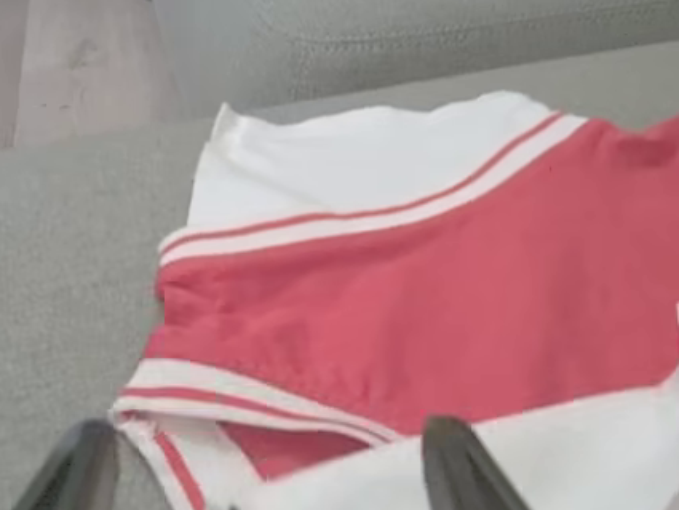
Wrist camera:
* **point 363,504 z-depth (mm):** 154
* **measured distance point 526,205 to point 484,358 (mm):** 76
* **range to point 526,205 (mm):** 264
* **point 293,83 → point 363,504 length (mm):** 453
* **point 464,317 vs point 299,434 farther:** point 464,317
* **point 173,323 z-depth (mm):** 219
